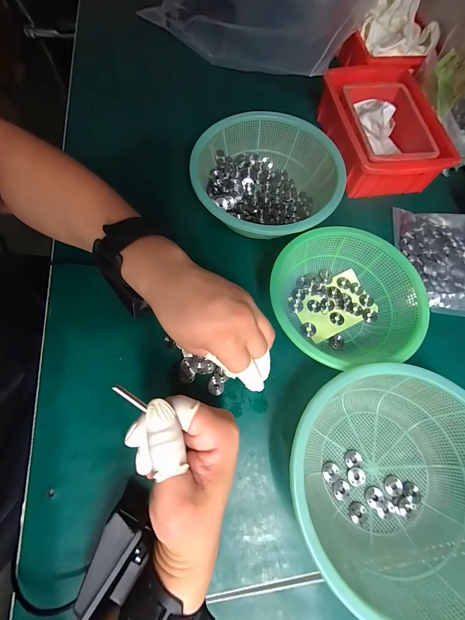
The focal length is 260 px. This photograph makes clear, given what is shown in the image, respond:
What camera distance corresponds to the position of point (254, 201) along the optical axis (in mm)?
367

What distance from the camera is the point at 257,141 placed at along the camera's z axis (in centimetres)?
37.4

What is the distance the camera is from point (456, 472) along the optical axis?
251 millimetres

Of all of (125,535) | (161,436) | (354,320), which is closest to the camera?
(161,436)

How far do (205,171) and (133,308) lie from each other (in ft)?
0.690

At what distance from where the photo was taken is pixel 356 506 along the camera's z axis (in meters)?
0.249

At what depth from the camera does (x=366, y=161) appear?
13.05 inches

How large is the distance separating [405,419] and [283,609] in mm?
206

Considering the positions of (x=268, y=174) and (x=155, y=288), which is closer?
(x=155, y=288)

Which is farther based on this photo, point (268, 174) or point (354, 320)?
point (268, 174)

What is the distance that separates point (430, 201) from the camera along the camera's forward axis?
0.425 meters

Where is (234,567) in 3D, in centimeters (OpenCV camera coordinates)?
(0.2, 22.8, 23.0)

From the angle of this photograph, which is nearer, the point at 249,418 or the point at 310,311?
the point at 249,418

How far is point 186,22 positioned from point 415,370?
2.321ft

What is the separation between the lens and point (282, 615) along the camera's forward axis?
22.2 centimetres

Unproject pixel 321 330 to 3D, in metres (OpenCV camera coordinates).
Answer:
(0.105, 0.025, 0.307)

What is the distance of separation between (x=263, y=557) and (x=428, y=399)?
213 mm

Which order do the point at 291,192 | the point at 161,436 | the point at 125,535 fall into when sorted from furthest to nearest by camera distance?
the point at 291,192 > the point at 125,535 > the point at 161,436

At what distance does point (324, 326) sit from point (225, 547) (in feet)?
0.784

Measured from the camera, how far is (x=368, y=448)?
0.269 metres

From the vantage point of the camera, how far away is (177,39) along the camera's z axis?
49.9cm

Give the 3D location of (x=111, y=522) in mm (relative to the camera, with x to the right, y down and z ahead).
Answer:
(-94, 164, 200)

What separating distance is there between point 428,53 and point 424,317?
18.33 inches
